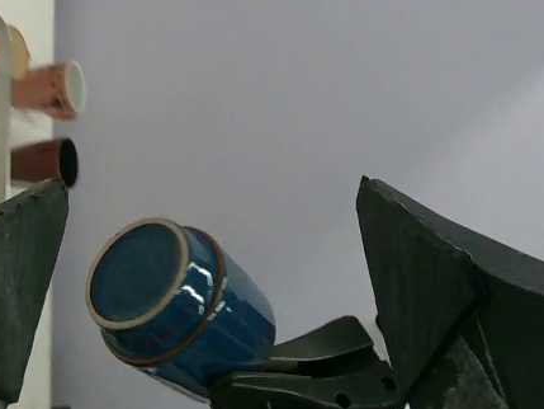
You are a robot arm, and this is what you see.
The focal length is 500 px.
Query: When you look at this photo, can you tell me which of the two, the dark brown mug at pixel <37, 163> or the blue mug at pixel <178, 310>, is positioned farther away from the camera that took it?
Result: The dark brown mug
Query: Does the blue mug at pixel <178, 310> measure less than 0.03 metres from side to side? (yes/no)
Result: No
